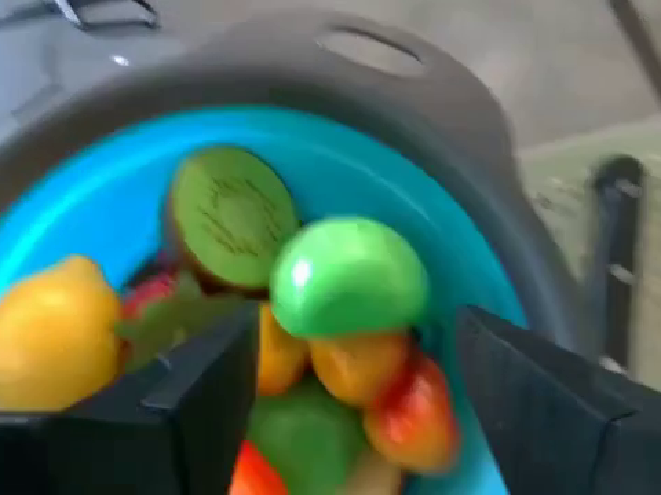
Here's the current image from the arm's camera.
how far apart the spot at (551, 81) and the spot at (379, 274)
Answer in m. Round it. 1.55 metres or so.
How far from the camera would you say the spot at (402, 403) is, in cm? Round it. I'd estimate 14 centimetres.
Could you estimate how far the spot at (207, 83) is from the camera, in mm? Somewhere near 140 millimetres.
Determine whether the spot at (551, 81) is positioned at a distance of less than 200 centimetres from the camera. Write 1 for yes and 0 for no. 1
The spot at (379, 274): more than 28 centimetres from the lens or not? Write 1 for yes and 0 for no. 0
